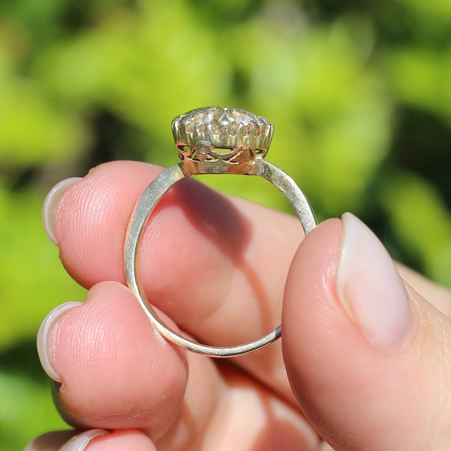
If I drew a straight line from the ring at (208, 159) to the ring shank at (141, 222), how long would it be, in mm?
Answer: 11 mm.
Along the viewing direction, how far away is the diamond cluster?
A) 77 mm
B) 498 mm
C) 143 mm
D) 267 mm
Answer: A
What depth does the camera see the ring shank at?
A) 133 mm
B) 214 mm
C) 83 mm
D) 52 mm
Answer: C
